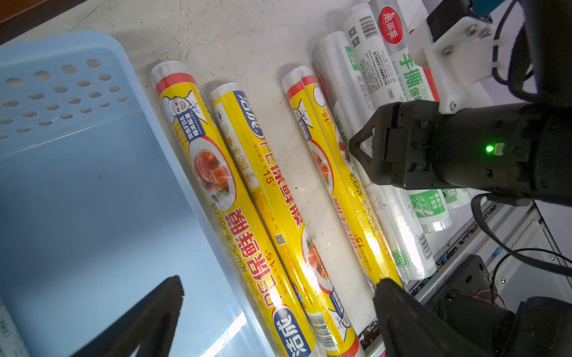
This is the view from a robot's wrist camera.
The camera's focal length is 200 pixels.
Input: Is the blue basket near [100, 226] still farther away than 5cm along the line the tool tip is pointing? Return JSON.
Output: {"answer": true}
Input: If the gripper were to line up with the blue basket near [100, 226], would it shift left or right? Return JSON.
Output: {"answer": "left"}
